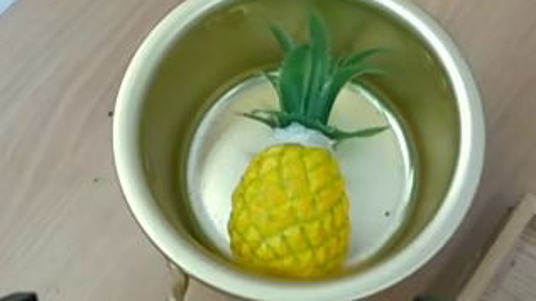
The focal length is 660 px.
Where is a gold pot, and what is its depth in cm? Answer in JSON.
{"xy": [183, 151], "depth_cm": 34.8}
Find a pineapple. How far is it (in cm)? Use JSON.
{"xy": [291, 205], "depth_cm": 29.1}
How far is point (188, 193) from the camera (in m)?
0.345
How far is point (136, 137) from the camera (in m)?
0.292
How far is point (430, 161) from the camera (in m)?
0.333
